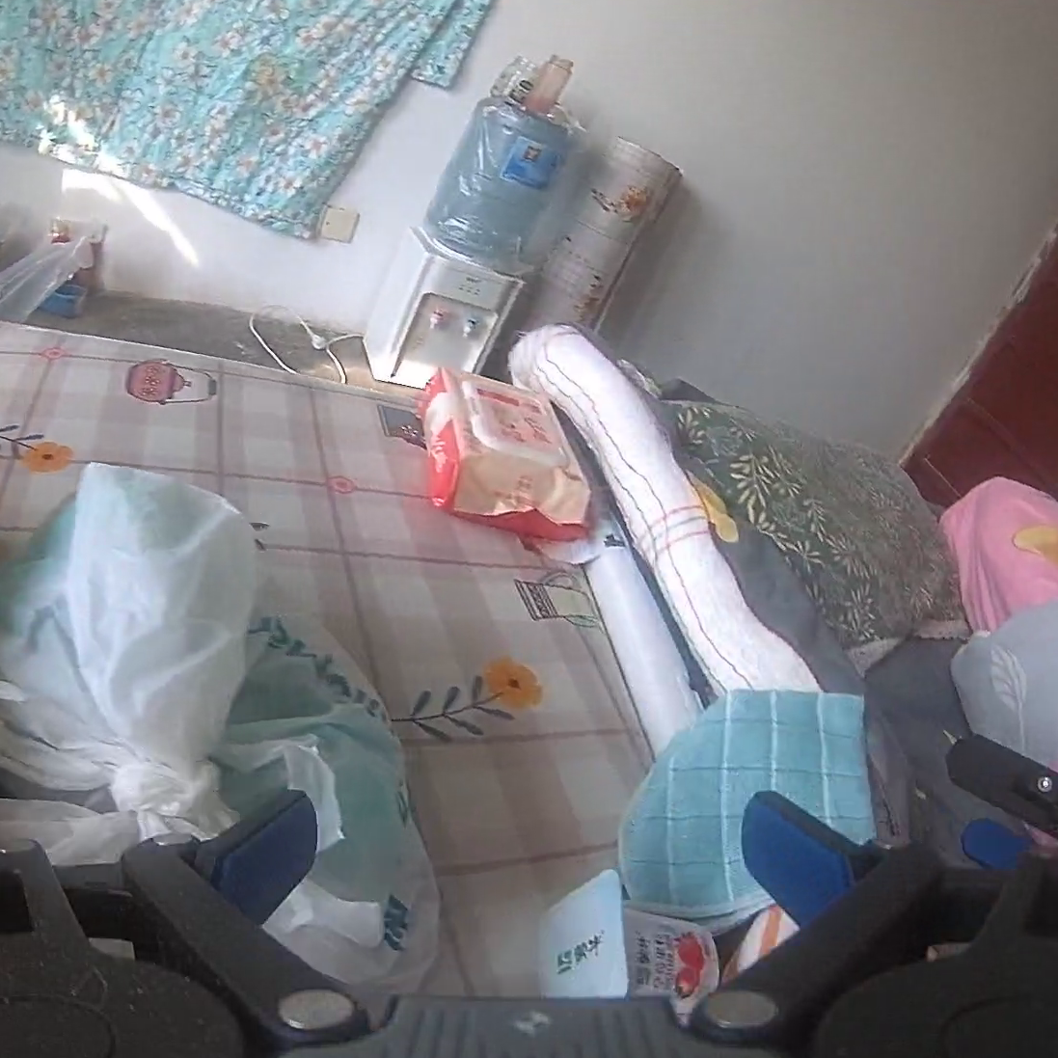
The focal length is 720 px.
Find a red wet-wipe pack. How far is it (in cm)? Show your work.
Position in the image: (499, 450)
Edges: (425, 434), (585, 481)
Size in the image = √((585 − 425)² + (481 − 434)²) = 167 px
Actual size ≈ 12.8 cm
Depth = focal length × actual size ÷ size in the image = 720 × 12.8 ÷ 167 = 55.2 cm
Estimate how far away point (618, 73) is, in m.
1.43
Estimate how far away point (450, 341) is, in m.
1.69
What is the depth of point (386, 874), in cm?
23.1
